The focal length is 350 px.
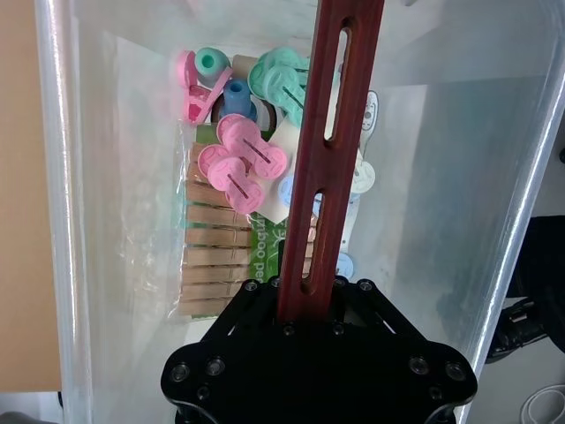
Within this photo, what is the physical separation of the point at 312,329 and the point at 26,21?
39.4 centimetres

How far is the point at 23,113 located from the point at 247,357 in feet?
1.233

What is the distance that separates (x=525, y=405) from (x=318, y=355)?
1.964 metres

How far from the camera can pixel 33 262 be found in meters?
0.396

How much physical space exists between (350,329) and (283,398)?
0.036 m

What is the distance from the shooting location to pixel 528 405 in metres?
1.538

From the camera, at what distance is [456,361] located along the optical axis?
0.112 metres

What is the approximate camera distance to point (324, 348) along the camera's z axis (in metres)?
0.116

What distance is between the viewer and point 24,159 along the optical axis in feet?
1.190

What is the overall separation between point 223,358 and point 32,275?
39.5 cm

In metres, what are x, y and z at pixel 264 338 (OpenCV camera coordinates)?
(-0.006, 0.044, 0.121)

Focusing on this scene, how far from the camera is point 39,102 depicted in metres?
0.348

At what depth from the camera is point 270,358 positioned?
0.113 m

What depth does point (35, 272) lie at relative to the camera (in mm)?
399

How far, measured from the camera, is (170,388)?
0.104 metres

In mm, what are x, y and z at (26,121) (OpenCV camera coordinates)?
(-261, -94, 352)

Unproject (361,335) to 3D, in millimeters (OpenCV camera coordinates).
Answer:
(28, 43, 122)
